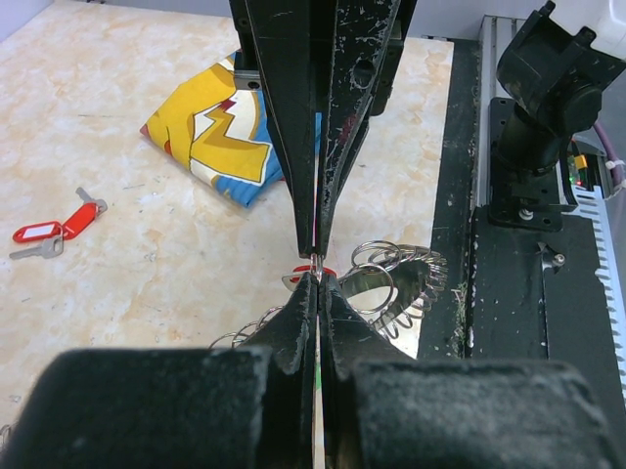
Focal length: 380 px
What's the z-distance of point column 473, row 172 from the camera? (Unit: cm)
Point column 473, row 172 appears at a camera distance of 44.2 centimeters.

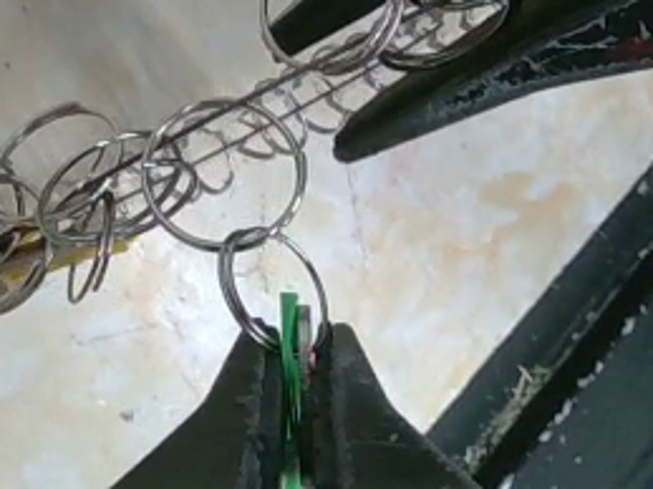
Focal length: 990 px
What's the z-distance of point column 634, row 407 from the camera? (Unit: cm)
Point column 634, row 407 appears at a camera distance of 41.3 centimeters.

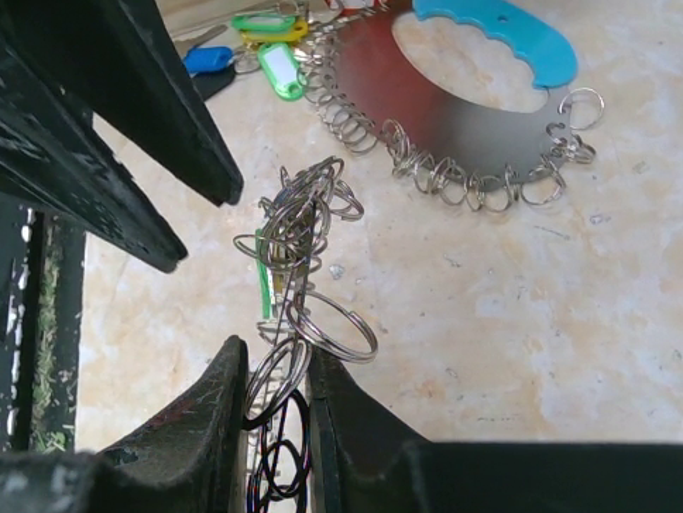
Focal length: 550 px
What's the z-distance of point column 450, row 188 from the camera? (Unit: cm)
Point column 450, row 188 appears at a camera distance of 32.7 centimeters.

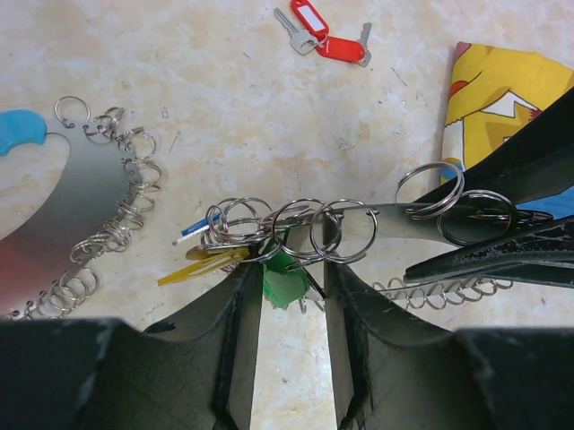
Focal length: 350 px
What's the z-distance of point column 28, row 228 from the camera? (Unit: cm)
Point column 28, row 228 appears at a camera distance of 24.1 centimeters.

